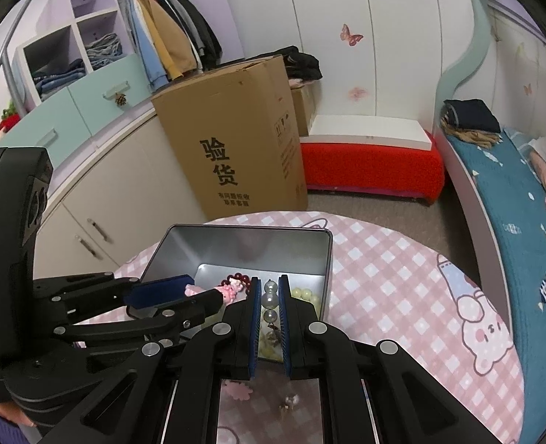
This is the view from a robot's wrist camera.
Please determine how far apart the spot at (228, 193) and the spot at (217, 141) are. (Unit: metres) 0.257 m.
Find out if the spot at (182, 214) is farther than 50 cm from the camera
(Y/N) Y.
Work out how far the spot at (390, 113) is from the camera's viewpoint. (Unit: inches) 44.2 in.
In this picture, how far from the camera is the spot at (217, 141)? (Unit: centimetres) 77.1 cm.
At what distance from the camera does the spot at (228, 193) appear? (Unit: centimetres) 96.3 cm.
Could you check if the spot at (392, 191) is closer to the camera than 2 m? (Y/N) Y.
